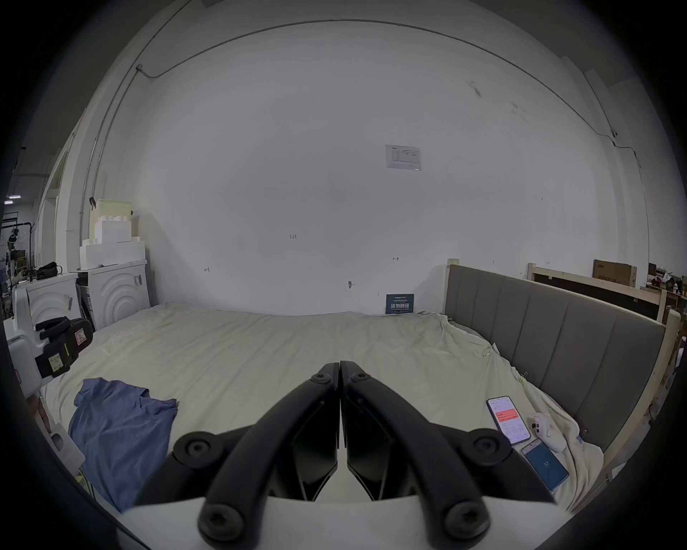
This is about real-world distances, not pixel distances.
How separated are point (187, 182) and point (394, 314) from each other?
1.72 metres

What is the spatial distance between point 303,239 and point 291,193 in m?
0.29

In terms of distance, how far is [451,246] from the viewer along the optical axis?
3.820 ft

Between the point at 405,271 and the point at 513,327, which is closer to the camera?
the point at 513,327

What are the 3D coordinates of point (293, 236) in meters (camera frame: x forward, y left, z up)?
(1.162, 0.295, 0.231)

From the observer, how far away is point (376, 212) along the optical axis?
3.744 ft

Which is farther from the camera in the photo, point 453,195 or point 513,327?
point 453,195

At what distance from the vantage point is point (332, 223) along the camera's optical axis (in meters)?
1.15

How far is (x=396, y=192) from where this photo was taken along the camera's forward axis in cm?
112.2

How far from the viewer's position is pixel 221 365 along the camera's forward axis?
57.4 cm

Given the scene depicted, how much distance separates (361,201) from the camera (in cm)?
113.1

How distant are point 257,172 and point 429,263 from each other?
3.978 feet

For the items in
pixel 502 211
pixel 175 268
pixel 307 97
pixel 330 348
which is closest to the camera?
pixel 330 348

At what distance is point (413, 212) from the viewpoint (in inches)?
44.81

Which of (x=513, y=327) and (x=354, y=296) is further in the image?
(x=354, y=296)

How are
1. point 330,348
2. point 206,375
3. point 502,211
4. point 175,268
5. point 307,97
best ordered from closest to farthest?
point 206,375
point 330,348
point 307,97
point 502,211
point 175,268

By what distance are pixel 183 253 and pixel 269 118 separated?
1.12m

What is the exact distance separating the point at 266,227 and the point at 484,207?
56.66 inches

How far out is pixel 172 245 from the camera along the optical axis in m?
1.17

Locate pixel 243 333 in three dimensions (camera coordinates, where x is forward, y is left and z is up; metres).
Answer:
(0.851, 0.469, -0.272)

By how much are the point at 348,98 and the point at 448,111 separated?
28.67 inches

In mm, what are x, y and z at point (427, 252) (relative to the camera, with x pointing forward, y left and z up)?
(1172, -514, 141)

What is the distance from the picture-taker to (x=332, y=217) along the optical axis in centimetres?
114.6
